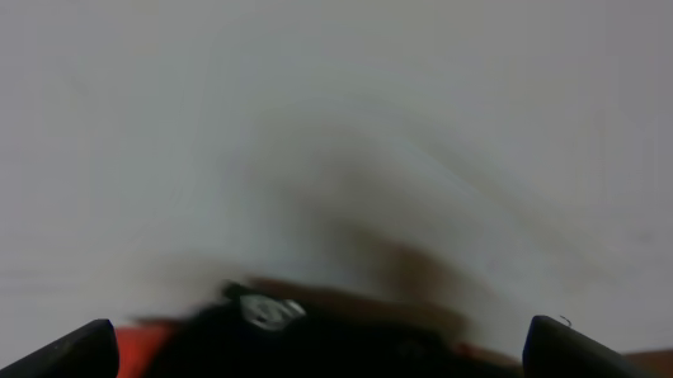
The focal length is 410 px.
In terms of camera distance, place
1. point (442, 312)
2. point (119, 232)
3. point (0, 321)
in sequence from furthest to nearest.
1. point (442, 312)
2. point (0, 321)
3. point (119, 232)

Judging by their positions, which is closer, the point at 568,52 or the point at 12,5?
the point at 12,5

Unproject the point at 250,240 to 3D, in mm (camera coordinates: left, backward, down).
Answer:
(42, -201, 25)

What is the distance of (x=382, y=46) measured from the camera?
0.151 metres

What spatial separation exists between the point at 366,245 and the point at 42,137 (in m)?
0.152

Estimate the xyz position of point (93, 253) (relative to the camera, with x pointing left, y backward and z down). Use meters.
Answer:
(0.115, -0.188, 0.030)

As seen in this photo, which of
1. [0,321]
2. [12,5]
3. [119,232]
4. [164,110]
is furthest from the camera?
[0,321]

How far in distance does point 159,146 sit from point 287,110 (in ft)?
0.172

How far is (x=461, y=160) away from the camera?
19.3cm

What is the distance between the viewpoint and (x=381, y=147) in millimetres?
180

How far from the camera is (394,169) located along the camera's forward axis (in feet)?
0.620

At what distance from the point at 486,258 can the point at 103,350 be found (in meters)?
0.210

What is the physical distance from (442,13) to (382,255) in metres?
0.127

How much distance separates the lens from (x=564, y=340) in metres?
0.083

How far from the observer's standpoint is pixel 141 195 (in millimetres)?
172

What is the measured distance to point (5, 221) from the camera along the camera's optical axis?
0.167 metres

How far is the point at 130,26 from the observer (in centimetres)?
13.0

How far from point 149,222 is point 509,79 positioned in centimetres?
16.6

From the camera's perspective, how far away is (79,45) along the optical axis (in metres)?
0.131

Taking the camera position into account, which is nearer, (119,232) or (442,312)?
(119,232)

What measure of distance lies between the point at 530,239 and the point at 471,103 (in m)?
0.108

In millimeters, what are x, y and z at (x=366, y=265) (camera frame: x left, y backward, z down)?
(-16, -229, 43)

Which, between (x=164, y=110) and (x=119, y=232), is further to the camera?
(x=119, y=232)
